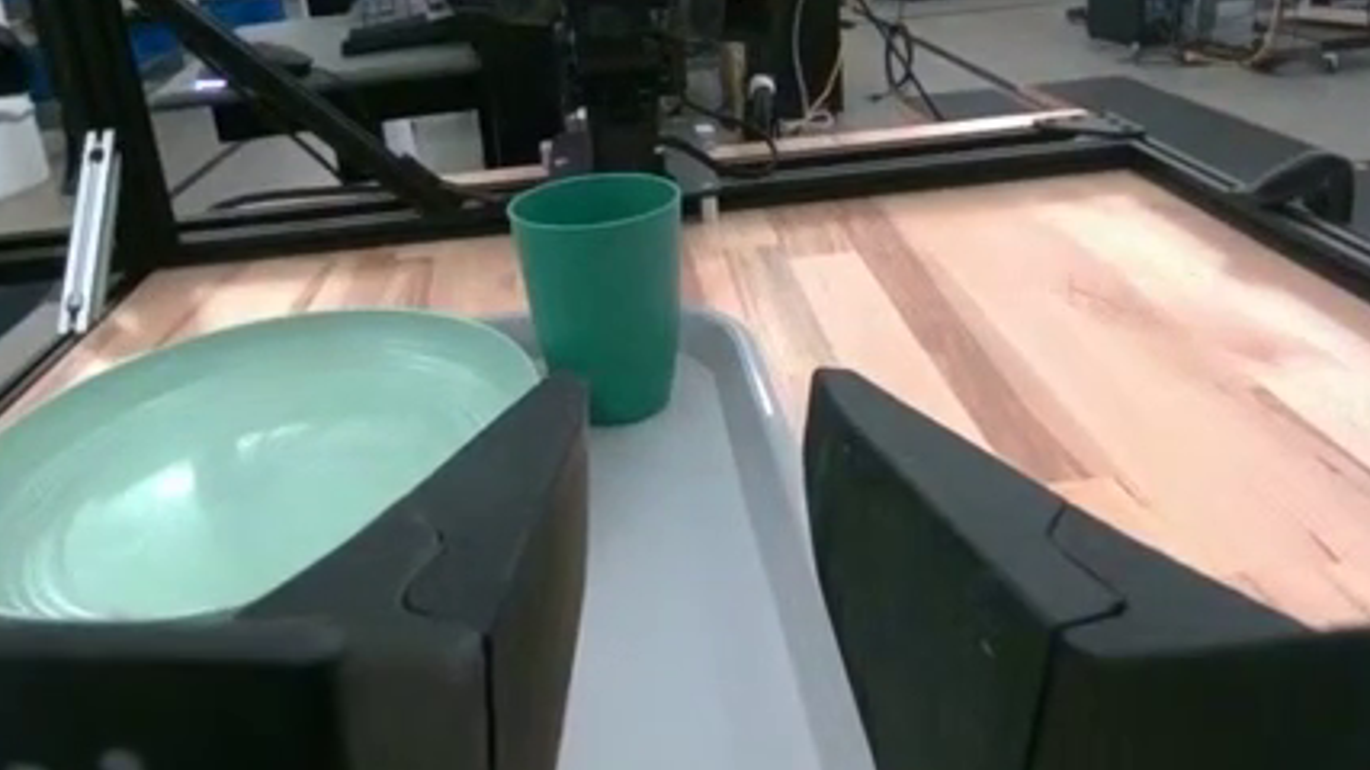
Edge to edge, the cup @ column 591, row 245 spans 2.6 inches.
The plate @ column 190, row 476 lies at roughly 18.7 inches from the camera.
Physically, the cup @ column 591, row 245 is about 4.6 inches in length.
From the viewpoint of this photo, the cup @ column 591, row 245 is 17.3 inches away.
